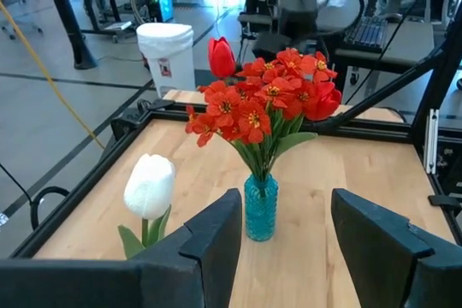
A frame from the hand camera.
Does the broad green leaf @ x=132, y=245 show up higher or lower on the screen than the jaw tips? Lower
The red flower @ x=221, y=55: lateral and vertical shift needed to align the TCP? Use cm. 5.7cm left, then 5.6cm up
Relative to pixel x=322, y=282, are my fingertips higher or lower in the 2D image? Higher
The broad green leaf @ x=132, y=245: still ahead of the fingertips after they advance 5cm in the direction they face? Yep
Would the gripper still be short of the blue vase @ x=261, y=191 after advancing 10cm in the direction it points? Yep
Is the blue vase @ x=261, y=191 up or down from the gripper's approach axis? Down
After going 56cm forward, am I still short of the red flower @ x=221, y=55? Nope
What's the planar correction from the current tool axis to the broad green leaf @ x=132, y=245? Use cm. 10.0cm left, then 6.8cm down
